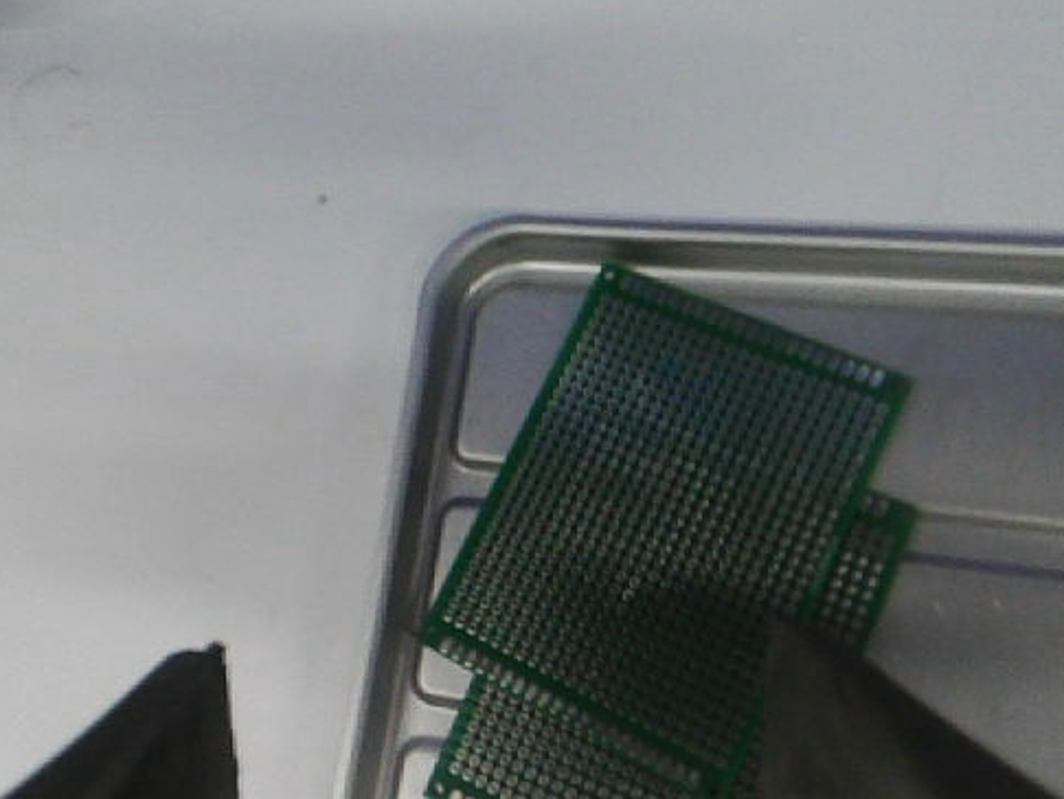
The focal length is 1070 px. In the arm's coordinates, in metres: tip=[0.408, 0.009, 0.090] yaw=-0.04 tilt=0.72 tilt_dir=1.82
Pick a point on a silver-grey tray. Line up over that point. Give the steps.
Silver-grey tray: at (1036, 611)
Spot straight below the gripper: (598, 738)
Offset right in the picture ≈ 0.072 m
Offset up in the picture ≈ 0.018 m
Picture right, in the arm's axes = (cos(yaw), sin(yaw)) = (cos(-0.04), sin(-0.04)) = (0.999, -0.040)
Picture up, in the arm's axes = (-sin(yaw), cos(yaw)) = (0.040, 0.999)
Move = offset right × picture right + offset up × picture up = 0.072 × (0.999, -0.040) + 0.018 × (0.040, 0.999) = (0.073, 0.015) m
New position = tip + move = (0.408, 0.009) + (0.073, 0.015) = (0.481, 0.024) m
Length of the move = √(0.073² + 0.015²) = 0.075 m
Already lined up (within 0.02 m)? 0.075 ≥ 0.02, so no
